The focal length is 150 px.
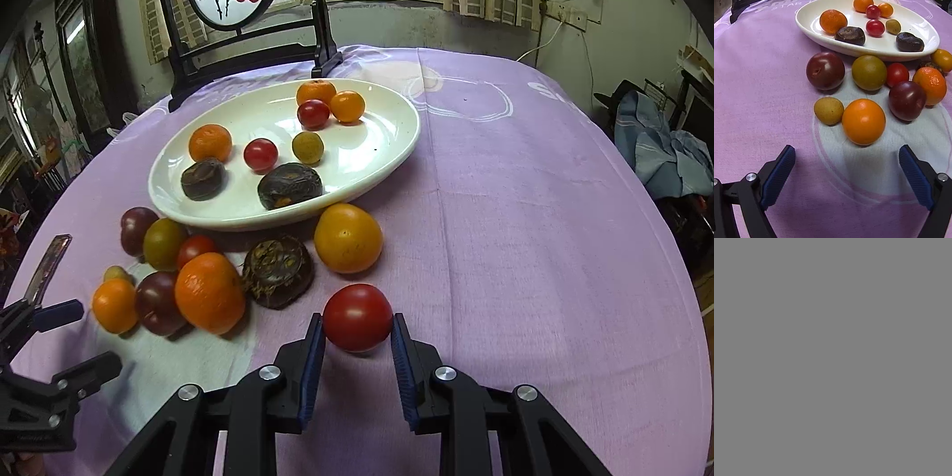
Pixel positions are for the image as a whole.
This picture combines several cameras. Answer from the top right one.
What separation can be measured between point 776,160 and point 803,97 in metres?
0.083

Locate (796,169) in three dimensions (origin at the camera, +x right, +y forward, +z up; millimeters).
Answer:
(-33, 123, -45)

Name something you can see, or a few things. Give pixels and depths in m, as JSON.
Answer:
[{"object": "big smooth orange", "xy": [863, 122], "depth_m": 0.110}]

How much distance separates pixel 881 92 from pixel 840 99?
0.158ft

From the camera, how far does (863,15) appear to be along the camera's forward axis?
251 millimetres

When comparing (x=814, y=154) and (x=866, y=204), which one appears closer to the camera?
(x=866, y=204)

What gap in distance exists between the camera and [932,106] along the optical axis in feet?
0.479

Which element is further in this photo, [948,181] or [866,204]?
[866,204]

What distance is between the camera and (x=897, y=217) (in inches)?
3.77

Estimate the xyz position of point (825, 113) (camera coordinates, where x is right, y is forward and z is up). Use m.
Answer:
(-0.006, 0.128, 0.004)

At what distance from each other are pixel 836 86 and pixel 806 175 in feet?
0.307

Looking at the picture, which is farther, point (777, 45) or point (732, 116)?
point (777, 45)

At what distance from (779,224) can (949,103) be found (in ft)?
0.760

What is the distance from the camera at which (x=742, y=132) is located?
141 millimetres

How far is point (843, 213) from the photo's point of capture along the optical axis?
103mm

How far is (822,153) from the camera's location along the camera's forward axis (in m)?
0.129

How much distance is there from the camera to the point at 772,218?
0.332 ft

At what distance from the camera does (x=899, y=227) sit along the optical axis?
0.298 ft
